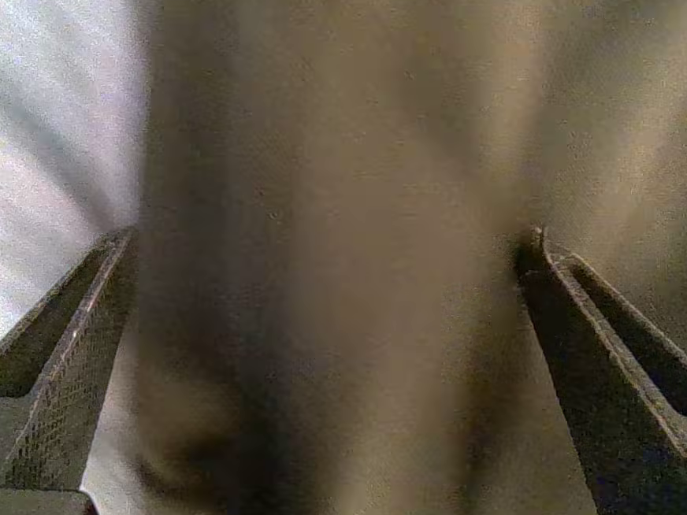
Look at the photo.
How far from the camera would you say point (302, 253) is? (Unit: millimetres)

I'd estimate 131 mm.

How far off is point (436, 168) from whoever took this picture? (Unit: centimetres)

That's 13.7 cm.

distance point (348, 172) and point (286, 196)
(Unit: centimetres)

I'd say 1.7 cm.

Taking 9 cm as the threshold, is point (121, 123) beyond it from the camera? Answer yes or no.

yes

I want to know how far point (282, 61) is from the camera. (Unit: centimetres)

I'd say 12.2 cm.

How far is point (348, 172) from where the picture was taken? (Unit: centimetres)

Roughly 13.2 cm.

